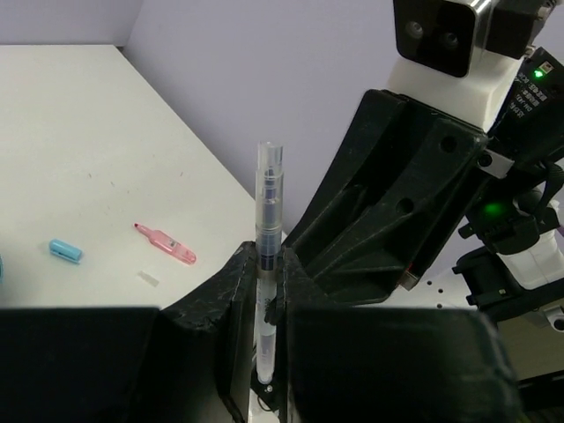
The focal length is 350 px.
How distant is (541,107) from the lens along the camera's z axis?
0.199 m

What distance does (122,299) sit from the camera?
0.498m

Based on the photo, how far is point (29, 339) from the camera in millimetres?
32

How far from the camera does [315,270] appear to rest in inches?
6.27

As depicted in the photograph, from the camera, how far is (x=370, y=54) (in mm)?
635

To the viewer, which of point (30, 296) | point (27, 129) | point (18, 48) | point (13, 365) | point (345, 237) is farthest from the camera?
point (18, 48)

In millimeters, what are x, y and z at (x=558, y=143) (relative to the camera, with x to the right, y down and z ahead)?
(164, -42, 203)

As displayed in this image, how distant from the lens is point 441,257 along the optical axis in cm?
74.0

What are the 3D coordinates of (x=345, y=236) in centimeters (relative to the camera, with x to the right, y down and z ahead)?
(3.0, 1.0, 16.4)

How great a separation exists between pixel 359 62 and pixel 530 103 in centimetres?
49.8

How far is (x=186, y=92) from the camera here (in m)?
0.827

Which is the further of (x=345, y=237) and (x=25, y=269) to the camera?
(x=25, y=269)

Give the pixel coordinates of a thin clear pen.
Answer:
(269, 203)

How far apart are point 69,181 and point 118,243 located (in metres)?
0.128

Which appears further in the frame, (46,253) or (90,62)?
(90,62)

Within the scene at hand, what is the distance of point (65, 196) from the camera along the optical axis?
53.1cm

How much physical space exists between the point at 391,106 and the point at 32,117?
62.5 cm

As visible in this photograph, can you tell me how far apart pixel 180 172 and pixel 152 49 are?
0.341 meters
